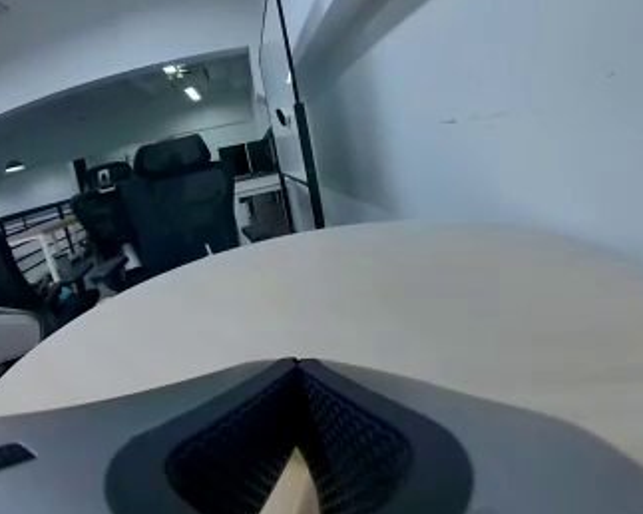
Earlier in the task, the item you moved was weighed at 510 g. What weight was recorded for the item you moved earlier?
510 g

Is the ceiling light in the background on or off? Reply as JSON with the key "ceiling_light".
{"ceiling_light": "on"}

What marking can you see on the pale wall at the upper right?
Small dark scuff marks

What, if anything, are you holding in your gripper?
I can't see any clear object held in my gripper, whose finger tips are together.

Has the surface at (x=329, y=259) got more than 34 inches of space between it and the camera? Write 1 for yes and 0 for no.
0

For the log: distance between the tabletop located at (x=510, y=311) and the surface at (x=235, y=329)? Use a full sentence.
The straight-line distance between the tabletop located at (x=510, y=311) and the surface at (x=235, y=329) is 14.9 inches.

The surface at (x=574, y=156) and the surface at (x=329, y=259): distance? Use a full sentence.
The segment joining the surface at (x=574, y=156) and the surface at (x=329, y=259) has a length of 20.0 inches.

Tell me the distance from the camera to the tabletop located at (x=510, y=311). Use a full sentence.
The tabletop located at (x=510, y=311) lies at roughly 13.8 inches from the camera.

